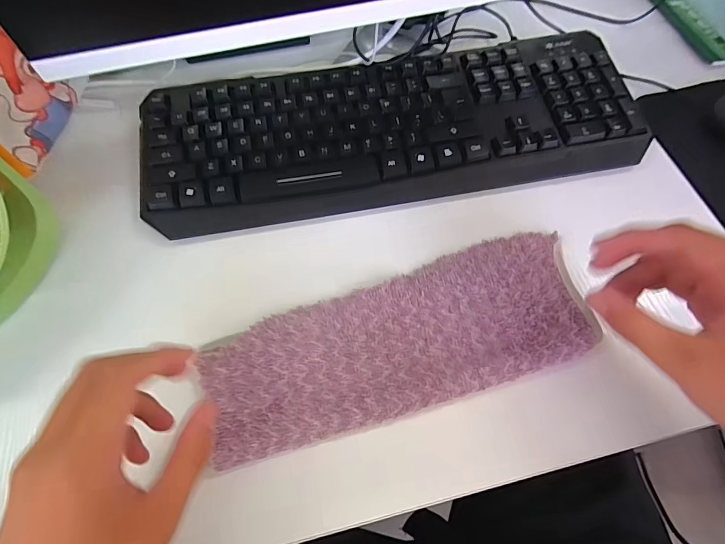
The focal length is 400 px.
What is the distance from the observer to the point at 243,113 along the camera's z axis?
1.145 feet

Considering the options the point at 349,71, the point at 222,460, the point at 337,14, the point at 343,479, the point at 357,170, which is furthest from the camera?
the point at 337,14

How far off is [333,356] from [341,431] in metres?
0.05

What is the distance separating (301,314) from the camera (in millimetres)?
291

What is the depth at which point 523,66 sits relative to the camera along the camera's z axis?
0.37 m

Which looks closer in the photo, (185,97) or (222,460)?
(222,460)

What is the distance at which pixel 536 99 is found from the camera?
36.0 centimetres

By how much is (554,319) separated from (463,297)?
65 mm

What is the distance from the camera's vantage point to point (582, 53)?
0.38 m

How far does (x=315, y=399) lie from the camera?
26.4cm

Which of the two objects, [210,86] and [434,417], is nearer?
[434,417]

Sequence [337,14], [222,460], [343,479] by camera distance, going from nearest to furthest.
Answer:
[222,460] < [343,479] < [337,14]

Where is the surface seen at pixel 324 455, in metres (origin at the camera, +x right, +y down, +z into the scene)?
(-0.028, 0.136, 0.296)

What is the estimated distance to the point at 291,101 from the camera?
35.4 cm

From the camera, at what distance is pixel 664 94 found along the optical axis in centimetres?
38.7

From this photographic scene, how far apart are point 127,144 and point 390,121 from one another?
0.792 feet

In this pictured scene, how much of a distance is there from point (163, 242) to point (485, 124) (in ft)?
0.95

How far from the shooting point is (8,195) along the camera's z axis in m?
0.28

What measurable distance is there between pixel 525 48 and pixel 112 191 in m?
0.40

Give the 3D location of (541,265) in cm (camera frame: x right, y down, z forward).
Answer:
(13.9, -0.5, 31.1)

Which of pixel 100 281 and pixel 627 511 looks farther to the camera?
pixel 627 511

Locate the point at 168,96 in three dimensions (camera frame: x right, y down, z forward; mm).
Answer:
(-175, -158, 360)

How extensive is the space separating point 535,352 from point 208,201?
270 millimetres
